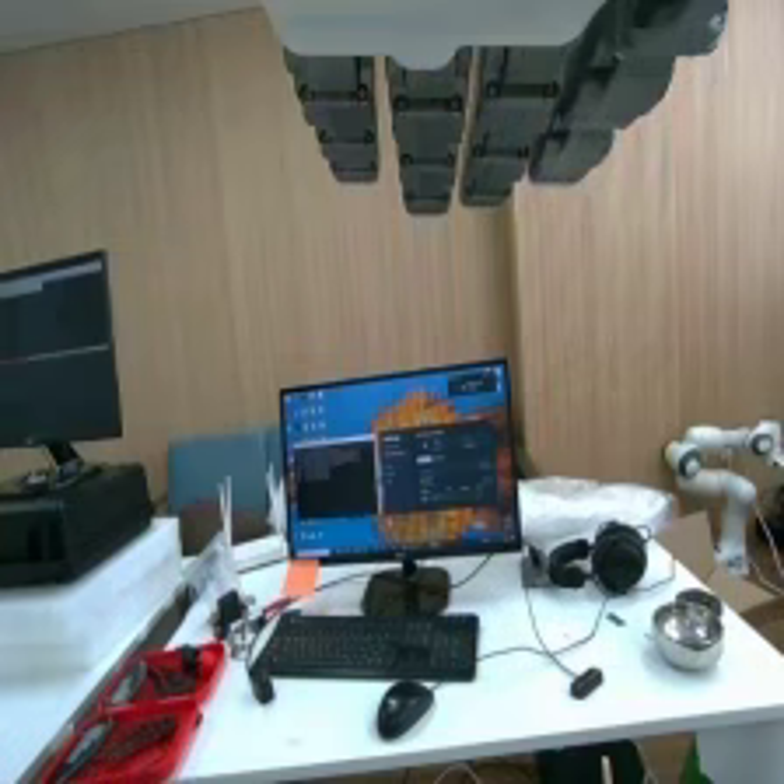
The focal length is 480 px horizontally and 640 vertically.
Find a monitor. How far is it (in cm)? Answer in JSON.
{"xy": [411, 470], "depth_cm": 111.0}
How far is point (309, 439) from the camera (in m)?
1.15
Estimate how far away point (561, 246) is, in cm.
254.2
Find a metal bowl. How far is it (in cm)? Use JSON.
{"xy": [687, 635], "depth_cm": 81.5}
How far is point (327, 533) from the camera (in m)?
1.14
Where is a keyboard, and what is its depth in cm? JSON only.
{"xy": [439, 649], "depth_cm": 92.7}
